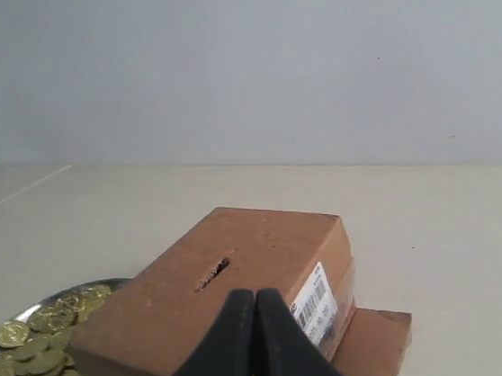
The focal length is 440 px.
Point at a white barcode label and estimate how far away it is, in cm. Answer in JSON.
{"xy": [314, 308], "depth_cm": 32.4}
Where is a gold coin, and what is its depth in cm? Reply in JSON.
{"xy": [13, 333], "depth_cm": 48.7}
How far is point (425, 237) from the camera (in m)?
0.508
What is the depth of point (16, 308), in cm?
55.5
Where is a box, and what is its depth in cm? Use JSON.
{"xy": [137, 341], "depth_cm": 28.7}
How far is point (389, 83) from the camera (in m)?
0.631
